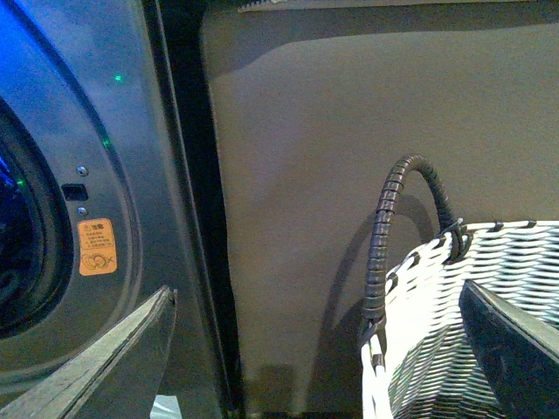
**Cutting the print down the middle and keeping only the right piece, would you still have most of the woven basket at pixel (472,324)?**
yes

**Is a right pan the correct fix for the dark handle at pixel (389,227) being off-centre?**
yes

